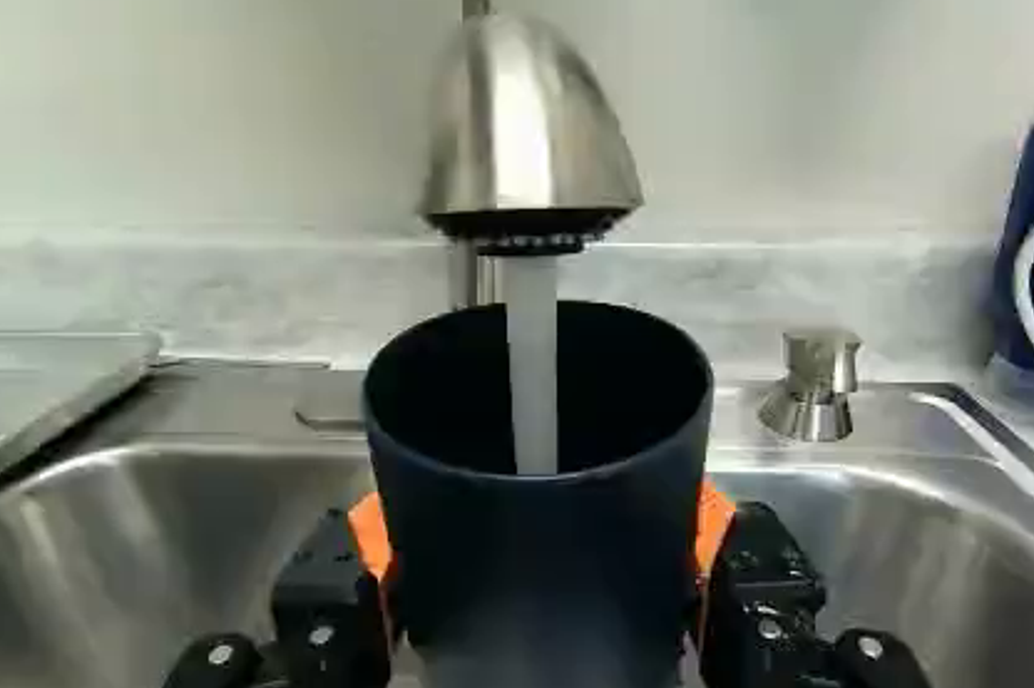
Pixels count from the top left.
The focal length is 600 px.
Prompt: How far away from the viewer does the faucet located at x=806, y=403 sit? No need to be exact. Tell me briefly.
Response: It's roughly 35 centimetres from the lens.

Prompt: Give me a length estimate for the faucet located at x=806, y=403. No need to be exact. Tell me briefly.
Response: I'd put the faucet located at x=806, y=403 at 6 centimetres.

